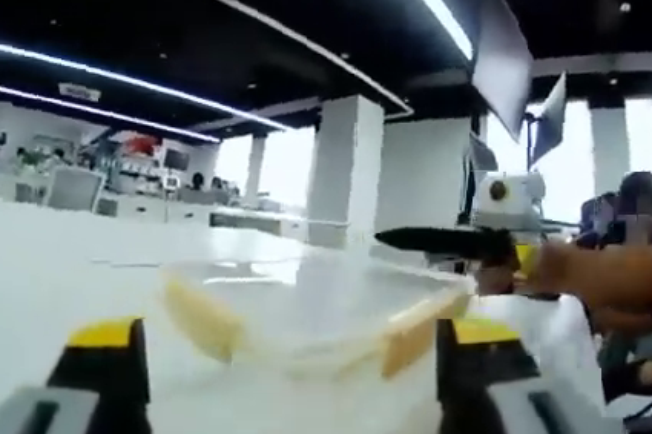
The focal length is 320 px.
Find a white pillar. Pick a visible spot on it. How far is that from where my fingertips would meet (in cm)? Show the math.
Where the fingertips would meet: pixel (282, 295), depth: about 12.4 cm
White pillar: pixel (352, 124), depth: about 474.2 cm
Ahead = object depth - fingertip depth = 474.2 - 12.4 = 461.8 cm
Right of the fingertips: about 94.5 cm
Down from the fingertips: about -73.3 cm
Total distance = sqrt(ahead^2 + right^2 + down^2) = sqrt(461.8^2 + 94.5^2 + (-73.3)^2) = 477.0 cm
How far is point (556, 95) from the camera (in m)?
1.172
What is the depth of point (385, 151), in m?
5.552
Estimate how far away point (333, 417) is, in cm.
15.0
